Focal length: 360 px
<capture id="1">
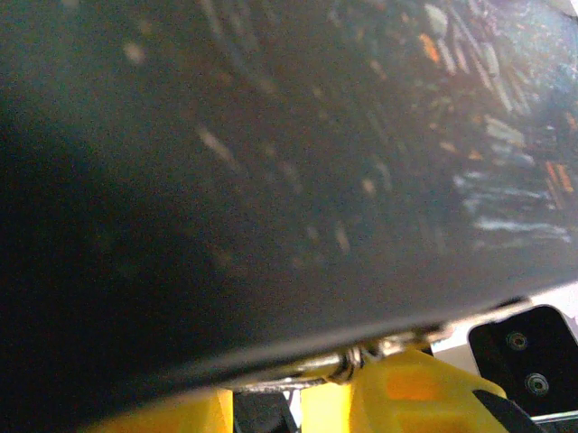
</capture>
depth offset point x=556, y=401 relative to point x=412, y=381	7.6 centimeters.
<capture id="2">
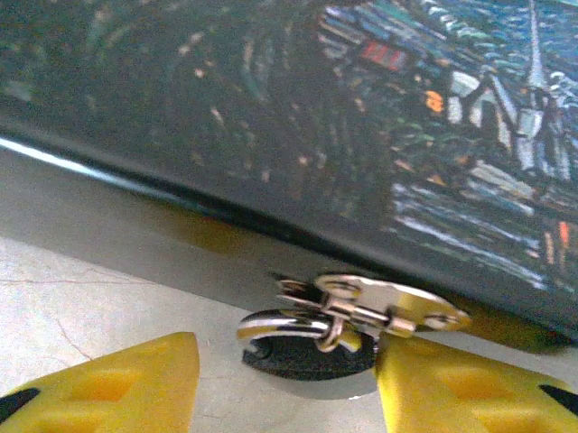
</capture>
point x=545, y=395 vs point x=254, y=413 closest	Point x=545, y=395.
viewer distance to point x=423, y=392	6.4 centimeters.
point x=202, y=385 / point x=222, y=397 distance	0.8 centimeters.
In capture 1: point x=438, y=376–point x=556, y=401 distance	12.3 centimeters.
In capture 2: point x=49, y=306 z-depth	10.5 centimeters.
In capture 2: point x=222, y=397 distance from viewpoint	11.1 centimeters.
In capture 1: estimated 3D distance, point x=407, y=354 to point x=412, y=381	0.5 centimeters.
